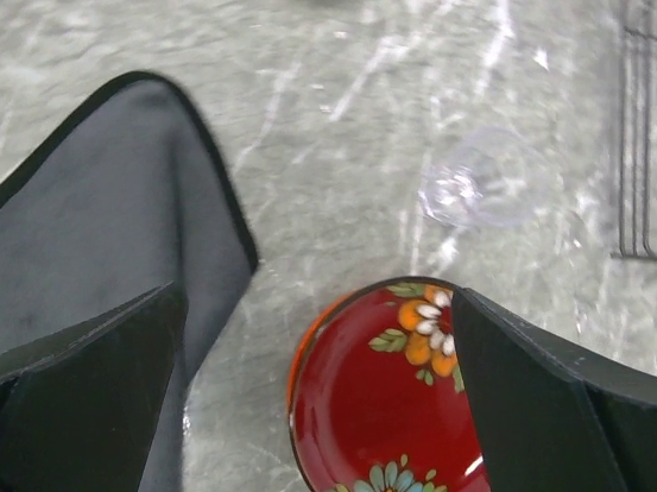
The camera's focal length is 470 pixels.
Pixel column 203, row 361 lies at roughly 12 in from the camera.
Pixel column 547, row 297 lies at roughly 15 in from the camera.
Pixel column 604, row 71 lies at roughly 16 in from the camera.
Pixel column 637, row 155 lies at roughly 16 in from the camera.
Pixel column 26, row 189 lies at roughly 11 in from the camera.
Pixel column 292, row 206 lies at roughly 13 in from the camera.
